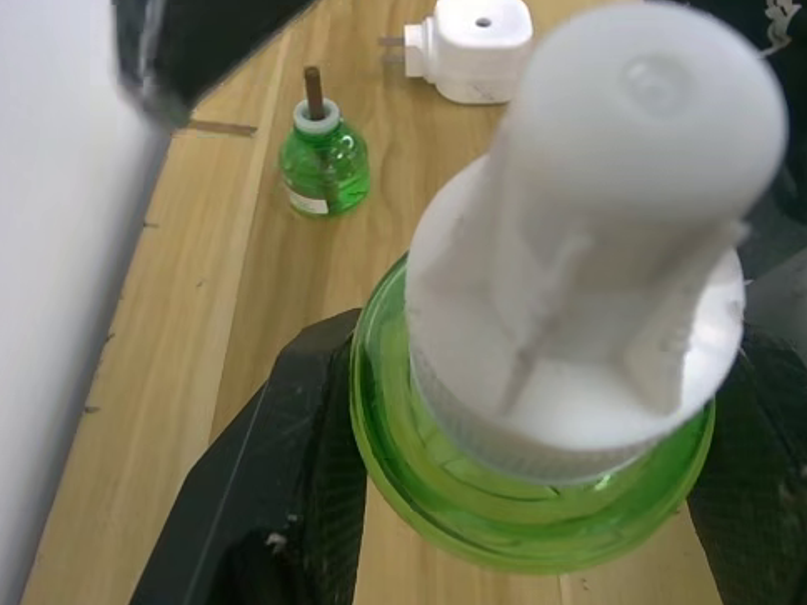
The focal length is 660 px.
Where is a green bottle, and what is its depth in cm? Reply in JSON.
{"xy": [324, 167], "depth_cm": 30.7}
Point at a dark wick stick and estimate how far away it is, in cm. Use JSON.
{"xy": [314, 87], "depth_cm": 28.6}
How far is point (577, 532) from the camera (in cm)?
6.9
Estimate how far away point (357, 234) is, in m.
0.322
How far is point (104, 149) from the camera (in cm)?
32.5
